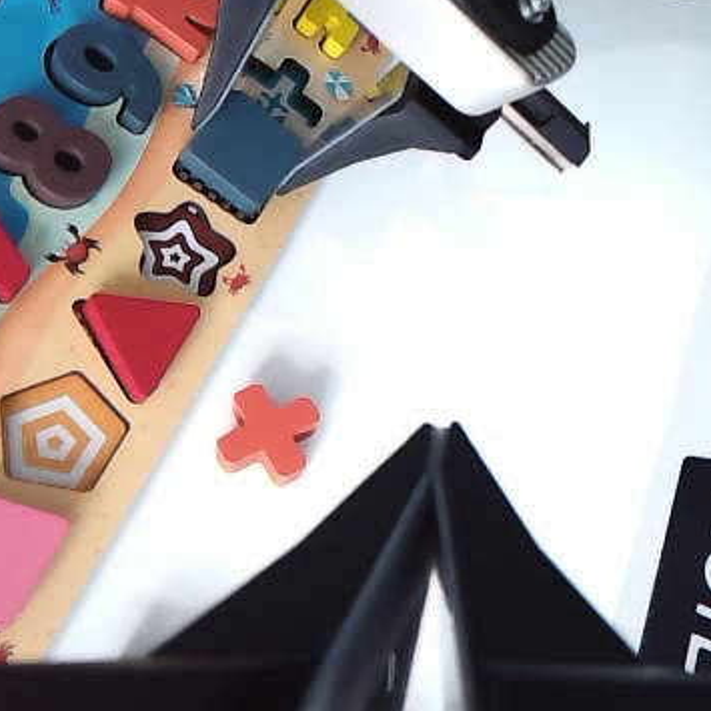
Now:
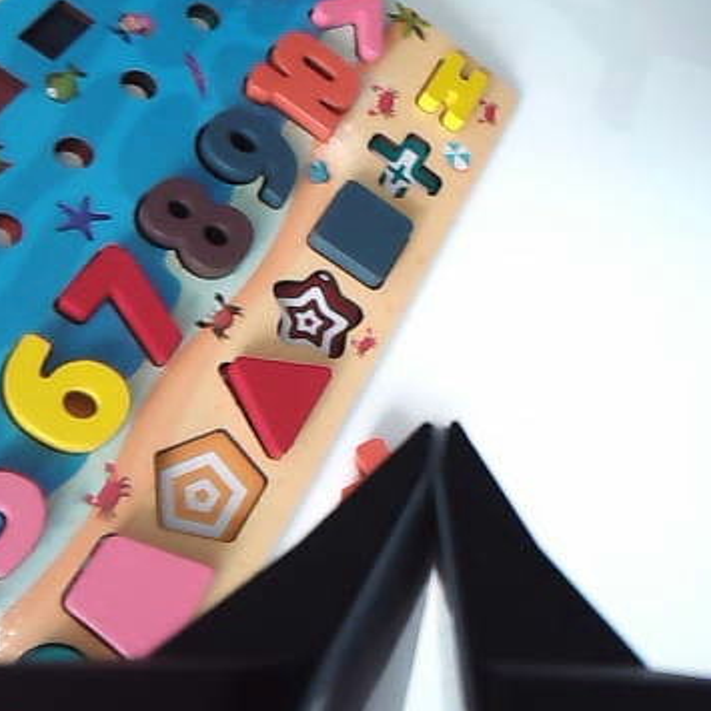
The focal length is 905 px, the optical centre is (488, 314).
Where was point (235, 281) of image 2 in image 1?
[91, 211]
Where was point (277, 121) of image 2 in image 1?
[138, 38]
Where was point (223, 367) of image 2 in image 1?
[77, 304]
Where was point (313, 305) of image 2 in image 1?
[180, 239]
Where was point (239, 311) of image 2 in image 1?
[95, 244]
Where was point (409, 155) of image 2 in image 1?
[286, 82]
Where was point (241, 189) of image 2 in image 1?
[97, 111]
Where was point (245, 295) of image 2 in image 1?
[102, 227]
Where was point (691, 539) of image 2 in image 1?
[577, 480]
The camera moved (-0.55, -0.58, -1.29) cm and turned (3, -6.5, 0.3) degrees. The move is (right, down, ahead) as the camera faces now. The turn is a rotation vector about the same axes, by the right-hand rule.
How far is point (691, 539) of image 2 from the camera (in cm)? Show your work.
Same point in image 1: (577, 480)
Lens distortion: small
Corrected for the turn = (577, 480) rotated by (-3, 6.5, -0.3) degrees = (685, 532)
Shift in y = 532 − 539 = -7 px, too small to triangulate
Estimated depth ≈ 39.6 cm
